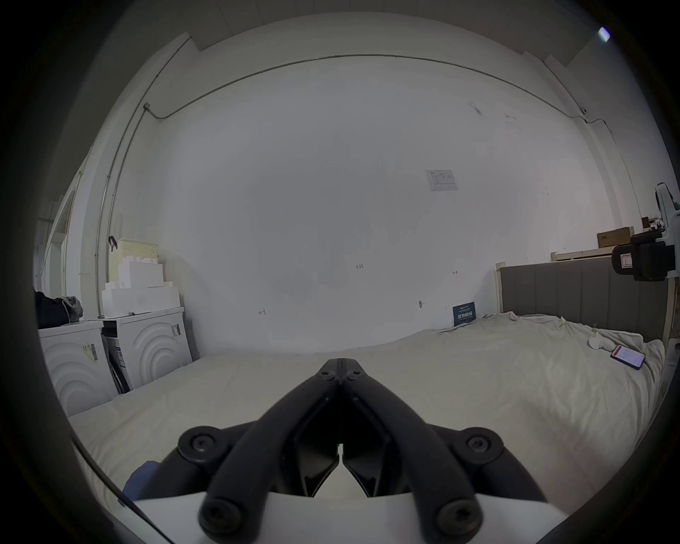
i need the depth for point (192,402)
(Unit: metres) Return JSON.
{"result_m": 0.50}
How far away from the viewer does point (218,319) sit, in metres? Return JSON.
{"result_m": 1.21}
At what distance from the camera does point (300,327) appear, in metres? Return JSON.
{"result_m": 1.18}
